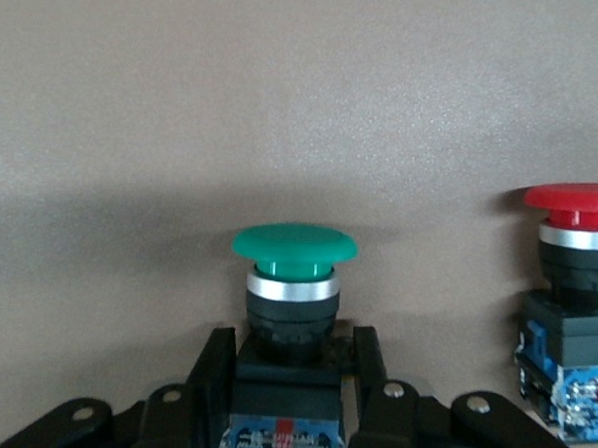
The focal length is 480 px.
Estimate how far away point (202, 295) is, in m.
0.164
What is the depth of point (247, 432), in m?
0.135
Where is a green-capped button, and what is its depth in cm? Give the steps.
Pixel: (295, 252)
Endpoints: (236, 252), (356, 252)
Span in pixels = 356 − 236 = 120 px
Physical span ≈ 3.6 cm
Distance from the camera = focal length × physical span / span in pixels = 480 × 3.6 / 120 = 14.4 cm
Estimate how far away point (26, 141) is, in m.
0.161
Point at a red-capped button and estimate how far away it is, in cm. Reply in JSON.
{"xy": [581, 206], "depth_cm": 14.2}
